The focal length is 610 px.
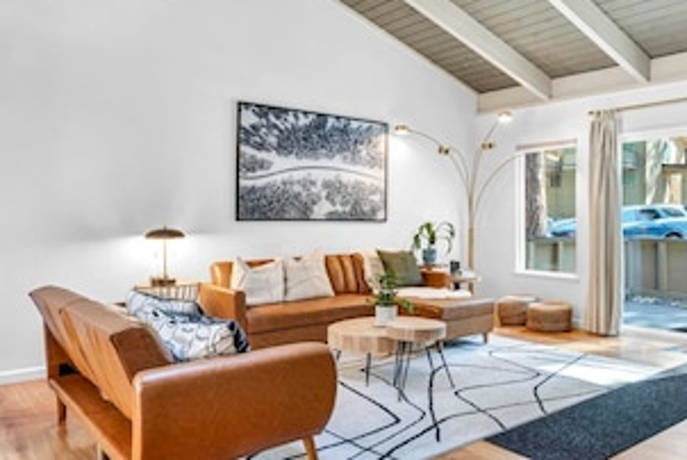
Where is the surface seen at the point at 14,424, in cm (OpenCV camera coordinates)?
(-174, 108, 395)

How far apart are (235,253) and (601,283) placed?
3431 mm

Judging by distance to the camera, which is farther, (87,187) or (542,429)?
(87,187)

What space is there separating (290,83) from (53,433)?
3.46m

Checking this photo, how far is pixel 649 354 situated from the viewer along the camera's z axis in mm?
4689

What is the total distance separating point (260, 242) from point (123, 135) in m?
1.42

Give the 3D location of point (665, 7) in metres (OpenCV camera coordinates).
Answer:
(2.60, -1.81, 4.44)

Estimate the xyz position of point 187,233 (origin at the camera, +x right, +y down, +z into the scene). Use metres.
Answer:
(-1.21, 0.02, 5.51)

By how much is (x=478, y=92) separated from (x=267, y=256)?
3181 millimetres

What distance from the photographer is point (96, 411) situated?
3.09 m

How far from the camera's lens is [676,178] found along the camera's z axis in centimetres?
525

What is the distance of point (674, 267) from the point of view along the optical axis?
238 inches

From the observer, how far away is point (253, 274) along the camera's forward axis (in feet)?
17.1

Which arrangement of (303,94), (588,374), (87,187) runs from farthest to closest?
(303,94)
(87,187)
(588,374)

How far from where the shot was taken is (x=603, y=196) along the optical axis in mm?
5556

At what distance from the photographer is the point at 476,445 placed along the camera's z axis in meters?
3.05

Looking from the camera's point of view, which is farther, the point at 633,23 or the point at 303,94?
the point at 303,94

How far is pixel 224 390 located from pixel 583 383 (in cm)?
258

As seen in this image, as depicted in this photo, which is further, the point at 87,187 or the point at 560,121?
the point at 560,121

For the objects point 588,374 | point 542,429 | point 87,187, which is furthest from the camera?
point 87,187

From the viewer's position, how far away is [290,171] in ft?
19.6

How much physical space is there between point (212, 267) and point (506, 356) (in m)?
2.54

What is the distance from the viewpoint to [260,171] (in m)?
5.82
